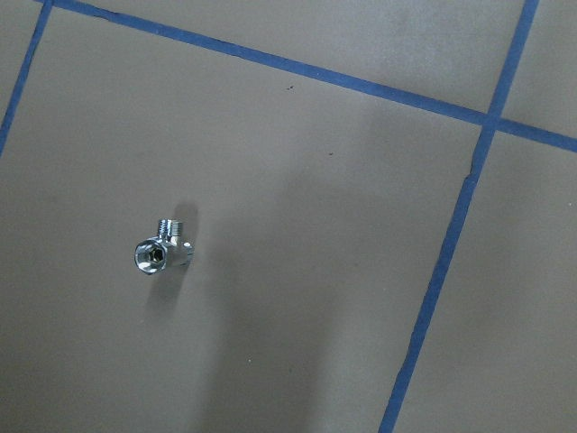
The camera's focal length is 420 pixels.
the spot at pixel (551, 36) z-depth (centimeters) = 31.7
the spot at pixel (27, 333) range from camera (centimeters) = 36.6
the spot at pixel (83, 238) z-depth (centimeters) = 36.3
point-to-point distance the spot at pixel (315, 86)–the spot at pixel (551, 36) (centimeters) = 18.3
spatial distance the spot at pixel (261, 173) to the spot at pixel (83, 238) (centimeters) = 16.7
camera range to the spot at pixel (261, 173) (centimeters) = 34.4
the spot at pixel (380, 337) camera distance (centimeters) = 32.5
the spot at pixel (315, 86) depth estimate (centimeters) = 34.1
